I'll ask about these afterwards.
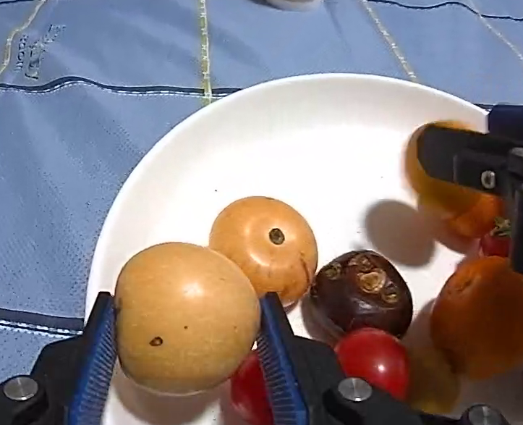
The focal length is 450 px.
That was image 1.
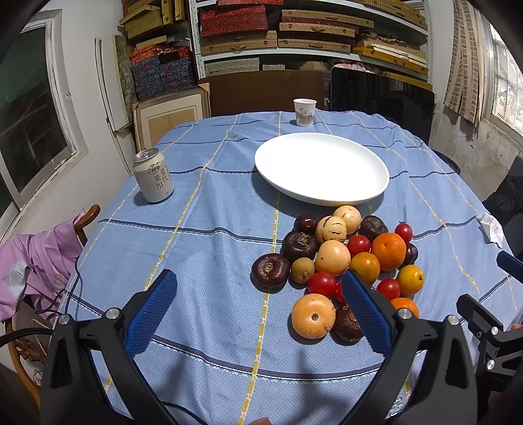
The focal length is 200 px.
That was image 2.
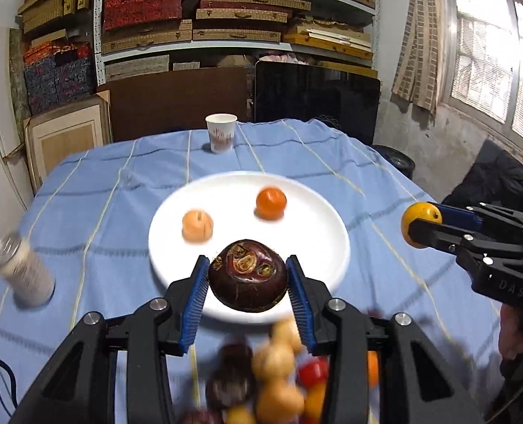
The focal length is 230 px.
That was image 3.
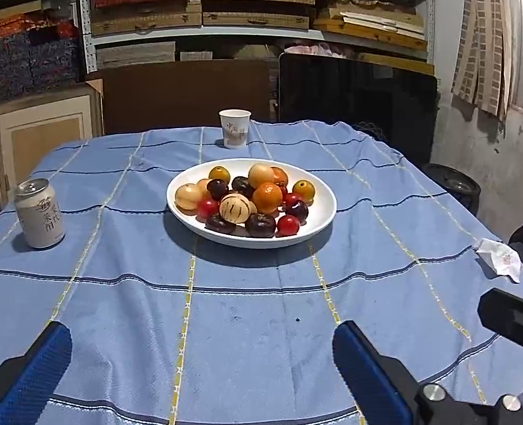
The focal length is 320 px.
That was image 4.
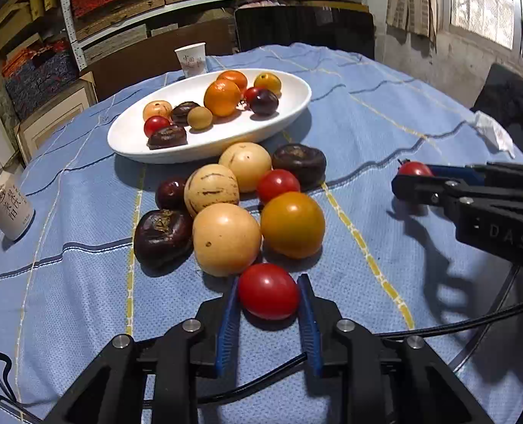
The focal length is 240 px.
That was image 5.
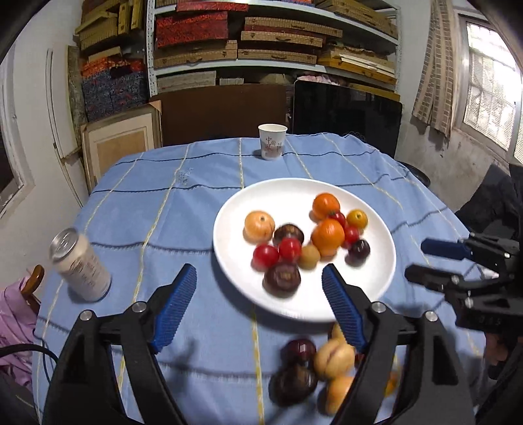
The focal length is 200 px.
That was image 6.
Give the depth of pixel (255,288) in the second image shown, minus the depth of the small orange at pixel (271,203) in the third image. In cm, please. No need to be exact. -11cm.
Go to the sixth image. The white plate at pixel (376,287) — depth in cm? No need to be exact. 20cm.
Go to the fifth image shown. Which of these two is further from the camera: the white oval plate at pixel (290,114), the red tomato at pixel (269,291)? The white oval plate.
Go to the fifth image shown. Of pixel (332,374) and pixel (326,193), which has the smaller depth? Pixel (332,374).
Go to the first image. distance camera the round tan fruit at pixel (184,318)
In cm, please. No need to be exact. 10cm.
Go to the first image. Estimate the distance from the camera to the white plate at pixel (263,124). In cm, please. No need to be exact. 22cm.
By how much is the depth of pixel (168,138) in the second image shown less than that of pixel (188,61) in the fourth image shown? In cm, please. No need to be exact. 82cm.
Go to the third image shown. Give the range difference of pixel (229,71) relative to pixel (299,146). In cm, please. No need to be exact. 55cm.
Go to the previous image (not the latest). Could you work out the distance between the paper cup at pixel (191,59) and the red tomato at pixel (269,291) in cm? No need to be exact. 53cm.
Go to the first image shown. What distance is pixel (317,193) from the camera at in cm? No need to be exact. 21cm.
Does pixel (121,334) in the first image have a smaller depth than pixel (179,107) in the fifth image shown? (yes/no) Yes.
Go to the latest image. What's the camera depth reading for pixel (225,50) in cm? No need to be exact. 91cm.
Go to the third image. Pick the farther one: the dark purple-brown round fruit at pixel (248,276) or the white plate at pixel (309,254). The white plate.
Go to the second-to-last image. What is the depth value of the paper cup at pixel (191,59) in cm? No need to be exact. 44cm.
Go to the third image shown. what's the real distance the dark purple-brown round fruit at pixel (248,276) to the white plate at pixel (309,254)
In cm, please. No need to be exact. 21cm.
